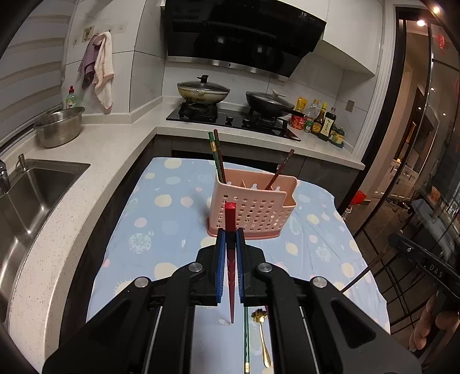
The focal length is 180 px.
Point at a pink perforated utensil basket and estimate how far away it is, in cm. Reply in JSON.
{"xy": [262, 212], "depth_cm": 36.0}
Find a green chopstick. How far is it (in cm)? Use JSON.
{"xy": [213, 146], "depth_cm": 33.1}
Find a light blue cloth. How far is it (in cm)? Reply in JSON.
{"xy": [160, 233], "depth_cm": 36.2}
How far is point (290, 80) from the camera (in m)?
1.16
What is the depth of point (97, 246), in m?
0.31
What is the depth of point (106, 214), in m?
0.39
